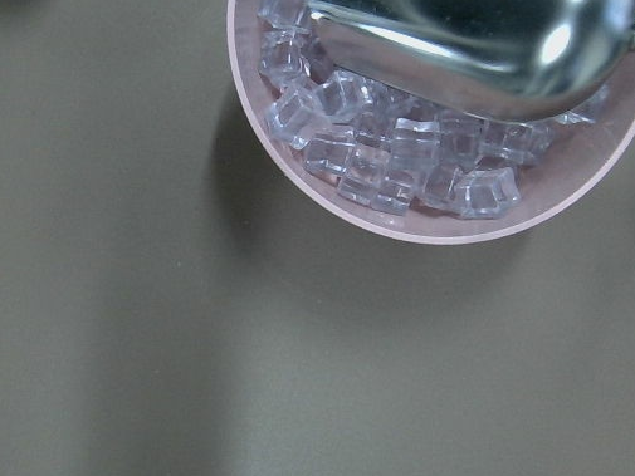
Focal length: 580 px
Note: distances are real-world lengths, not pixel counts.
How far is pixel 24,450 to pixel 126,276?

about 0.125 m

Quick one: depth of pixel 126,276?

about 0.352 m

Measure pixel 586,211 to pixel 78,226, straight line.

about 0.312 m

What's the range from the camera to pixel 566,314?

about 0.364 m

